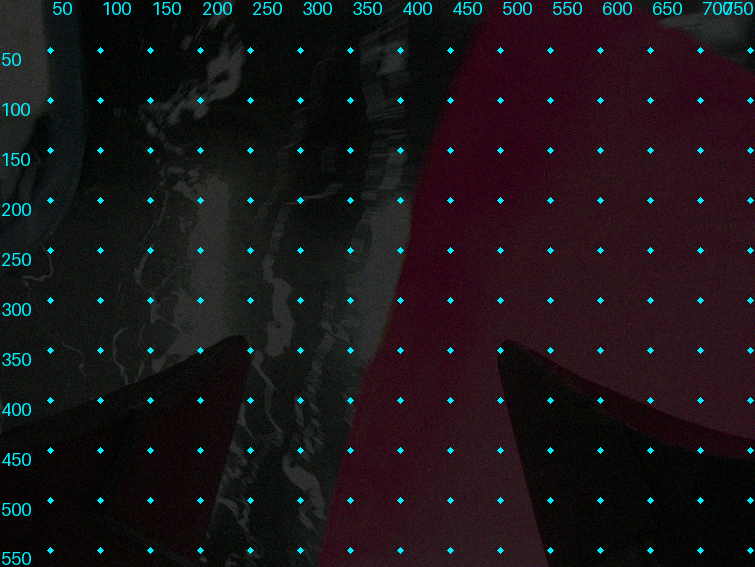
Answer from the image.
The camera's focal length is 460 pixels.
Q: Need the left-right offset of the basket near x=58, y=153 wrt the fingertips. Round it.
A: 0.12 m left
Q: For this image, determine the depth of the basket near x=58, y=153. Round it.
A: Around 0.18 m
